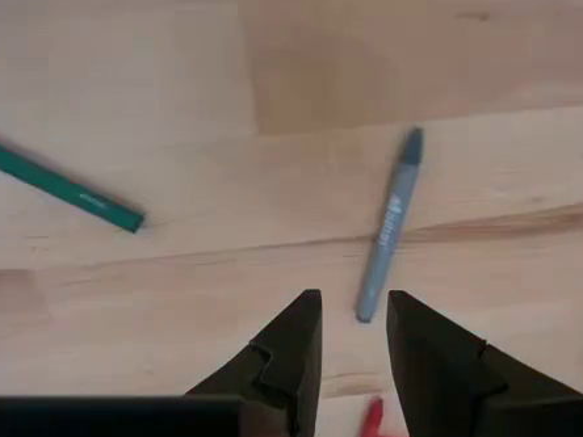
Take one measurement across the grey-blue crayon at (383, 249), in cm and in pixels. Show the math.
Real span ≈ 9.1 cm
Edges: (363, 322), (418, 127)
Apparent span = √((418 - 363)² + (322 - 127)²) = 203 px
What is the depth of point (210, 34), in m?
0.148
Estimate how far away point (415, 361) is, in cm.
8.4
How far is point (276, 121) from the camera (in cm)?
16.2
